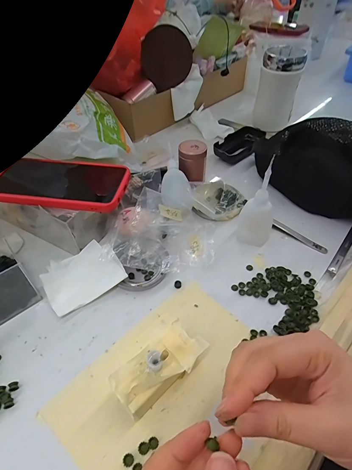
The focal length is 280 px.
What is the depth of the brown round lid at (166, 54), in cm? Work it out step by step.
Edges: (161, 24), (161, 92)
Actual size ≈ 12.9 cm
Size in pixels = 92 − 24 = 68 px
Depth = focal length × actual size ÷ size in pixels = 280 × 12.9 ÷ 68 = 53.1 cm
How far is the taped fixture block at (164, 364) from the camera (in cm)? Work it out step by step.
Edges: (128, 412), (204, 340)
Actual size ≈ 9.8 cm
Size in pixels = √((204 − 128)² + (412 − 340)²) = 105 px
Depth = focal length × actual size ÷ size in pixels = 280 × 9.8 ÷ 105 = 26.1 cm
